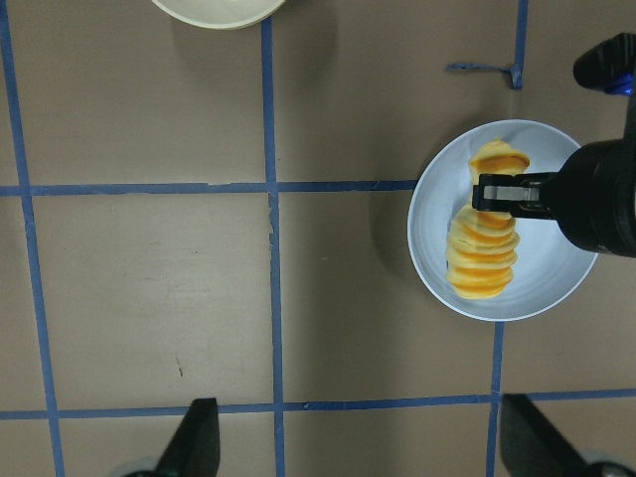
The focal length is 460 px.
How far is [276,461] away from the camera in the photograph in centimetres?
52.1

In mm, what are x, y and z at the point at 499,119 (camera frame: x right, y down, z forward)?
(178, -119, 462)

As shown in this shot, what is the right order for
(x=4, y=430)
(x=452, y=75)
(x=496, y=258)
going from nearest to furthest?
(x=496, y=258) → (x=452, y=75) → (x=4, y=430)

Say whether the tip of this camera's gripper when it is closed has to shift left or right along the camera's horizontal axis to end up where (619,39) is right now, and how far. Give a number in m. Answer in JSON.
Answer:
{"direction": "right", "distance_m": 0.165}

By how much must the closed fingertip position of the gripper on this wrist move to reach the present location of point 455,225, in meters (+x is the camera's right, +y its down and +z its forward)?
(0.112, -0.070, 0.267)

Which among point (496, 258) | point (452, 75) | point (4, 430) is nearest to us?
point (496, 258)

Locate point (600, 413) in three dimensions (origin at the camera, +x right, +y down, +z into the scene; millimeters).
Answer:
(322, 204, 529)

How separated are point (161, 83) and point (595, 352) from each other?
1.781 ft

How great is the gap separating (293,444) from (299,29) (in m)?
0.44

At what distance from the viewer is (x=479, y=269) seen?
0.41 meters

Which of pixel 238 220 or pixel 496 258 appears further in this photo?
pixel 238 220

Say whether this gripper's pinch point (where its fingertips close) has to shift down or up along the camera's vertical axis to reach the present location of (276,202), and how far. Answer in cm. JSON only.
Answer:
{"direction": "up", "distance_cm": 9.5}

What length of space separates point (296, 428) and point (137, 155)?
33.8 cm

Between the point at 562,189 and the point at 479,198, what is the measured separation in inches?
2.44

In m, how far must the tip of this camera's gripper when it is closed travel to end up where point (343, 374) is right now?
0.36

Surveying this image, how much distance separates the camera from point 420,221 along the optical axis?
0.46 meters

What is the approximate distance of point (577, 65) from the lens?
0.29 metres

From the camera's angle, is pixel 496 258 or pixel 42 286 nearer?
pixel 496 258

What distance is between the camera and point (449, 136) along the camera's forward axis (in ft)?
1.52

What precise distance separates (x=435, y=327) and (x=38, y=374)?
1.408 ft

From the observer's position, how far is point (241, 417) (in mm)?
509

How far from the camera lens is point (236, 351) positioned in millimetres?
494

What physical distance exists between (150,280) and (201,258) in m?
0.06

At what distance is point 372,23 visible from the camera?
44.0cm

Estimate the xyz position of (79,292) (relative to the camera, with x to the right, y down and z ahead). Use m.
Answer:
(-0.251, 0.057, 0.474)

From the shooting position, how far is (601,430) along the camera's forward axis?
0.53 meters

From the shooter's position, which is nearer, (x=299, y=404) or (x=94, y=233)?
(x=94, y=233)
